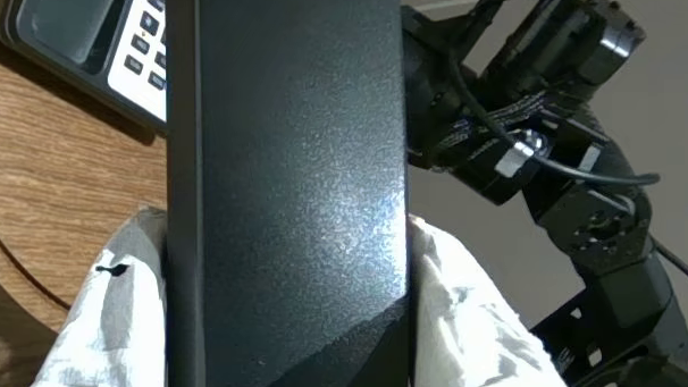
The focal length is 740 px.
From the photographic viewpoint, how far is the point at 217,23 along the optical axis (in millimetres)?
110

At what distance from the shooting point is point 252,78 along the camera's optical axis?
0.110 meters

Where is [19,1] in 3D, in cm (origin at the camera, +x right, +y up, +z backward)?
(-16.1, 9.7, -35.3)

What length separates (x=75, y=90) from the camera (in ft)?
1.390

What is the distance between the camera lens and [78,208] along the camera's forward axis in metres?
0.425

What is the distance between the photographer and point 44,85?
401 millimetres

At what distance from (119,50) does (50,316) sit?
0.157 metres

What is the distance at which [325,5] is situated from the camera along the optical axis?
116 mm

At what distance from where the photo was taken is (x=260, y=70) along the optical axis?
111 millimetres

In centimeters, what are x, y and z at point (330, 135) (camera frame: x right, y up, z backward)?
(-0.2, 0.8, -11.0)

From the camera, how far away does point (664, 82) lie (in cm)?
99.1

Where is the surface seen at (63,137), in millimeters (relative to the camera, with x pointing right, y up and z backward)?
(-165, 34, -415)

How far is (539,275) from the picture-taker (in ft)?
3.298
